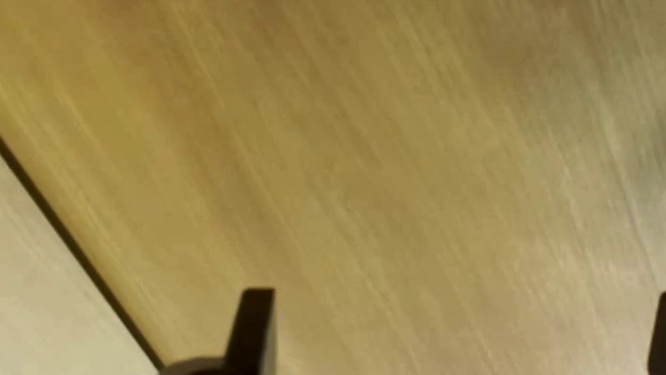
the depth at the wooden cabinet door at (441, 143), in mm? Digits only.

201

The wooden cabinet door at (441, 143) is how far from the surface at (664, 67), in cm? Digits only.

6.5

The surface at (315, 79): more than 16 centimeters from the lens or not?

yes

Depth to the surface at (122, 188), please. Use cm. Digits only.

32.3

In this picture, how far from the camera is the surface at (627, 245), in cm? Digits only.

18.3

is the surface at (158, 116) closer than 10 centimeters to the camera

no

